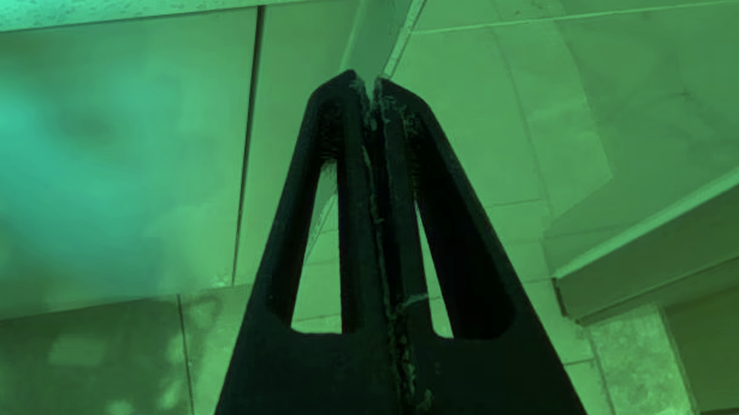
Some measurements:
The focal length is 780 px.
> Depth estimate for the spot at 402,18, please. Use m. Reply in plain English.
Seen from the camera, the spot at 402,18 lies at a depth of 0.341 metres.
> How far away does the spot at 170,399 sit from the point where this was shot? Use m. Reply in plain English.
The camera is separated from the spot at 170,399 by 1.007 metres.
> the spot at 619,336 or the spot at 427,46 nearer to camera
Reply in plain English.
Between the spot at 619,336 and the spot at 427,46, the one more in the foreground is the spot at 427,46.
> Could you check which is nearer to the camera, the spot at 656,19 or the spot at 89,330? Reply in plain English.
When the spot at 656,19 and the spot at 89,330 are compared by distance to the camera, the closer is the spot at 656,19.
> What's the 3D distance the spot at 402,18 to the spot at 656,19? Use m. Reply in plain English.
The vector from the spot at 402,18 to the spot at 656,19 has a length of 0.142 metres.
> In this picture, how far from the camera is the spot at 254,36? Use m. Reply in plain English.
The depth of the spot at 254,36 is 0.404 metres.
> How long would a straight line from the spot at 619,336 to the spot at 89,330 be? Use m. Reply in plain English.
The Euclidean distance from the spot at 619,336 to the spot at 89,330 measures 0.723 metres.
